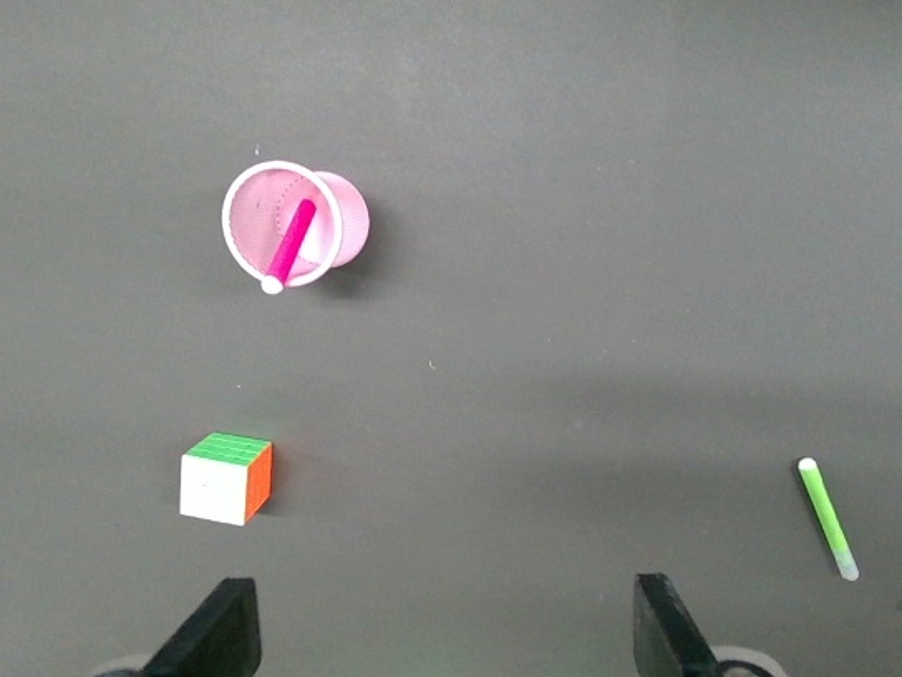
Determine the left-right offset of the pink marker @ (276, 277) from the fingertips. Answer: Close to 5.7 in left.
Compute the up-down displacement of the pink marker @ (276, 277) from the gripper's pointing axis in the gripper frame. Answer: Offset is 4.2 in up.
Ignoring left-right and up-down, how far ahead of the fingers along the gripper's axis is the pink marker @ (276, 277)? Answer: 12.2 in.
